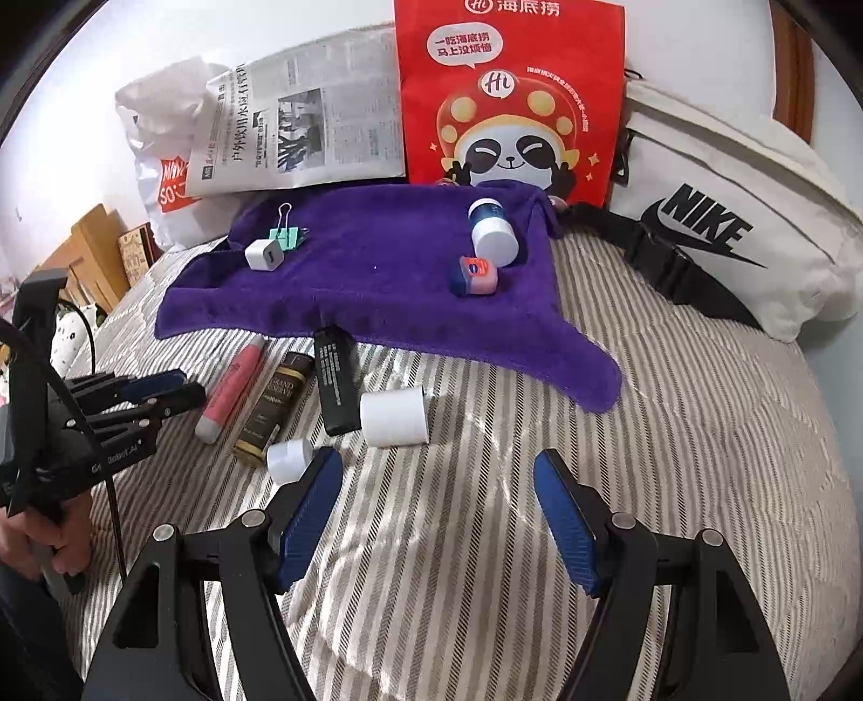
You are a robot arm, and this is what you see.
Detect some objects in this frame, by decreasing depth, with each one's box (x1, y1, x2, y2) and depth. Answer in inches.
- green binder clip: [269, 202, 308, 252]; 12.1 in
- purple cloth: [155, 181, 621, 412]; 11.1 in
- white charger: [245, 239, 285, 271]; 10.8 in
- white cylinder: [468, 198, 519, 268]; 9.7 in
- pink tube: [195, 335, 264, 444]; 7.2 in
- black tube: [314, 326, 361, 437]; 7.1 in
- brown gold tube: [234, 352, 314, 466]; 6.9 in
- white cylinder: [360, 387, 429, 448]; 6.1 in
- white cylinder: [266, 438, 313, 486]; 5.7 in

